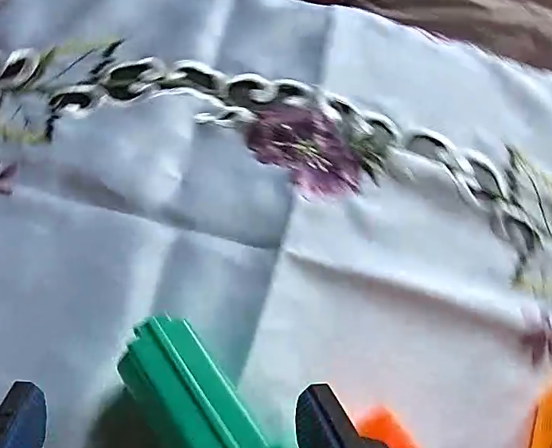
Prompt: Does the spot at pixel 328,99 fall at a range of less than 40 cm from the camera?
Response: Yes.

Prompt: The spot at pixel 287,314 is how far from the camera?
Response: 18.8 cm.

Prompt: What is the distance between the spot at pixel 342,330 and the spot at pixel 487,71, measured point to point?
Response: 22.5 cm.

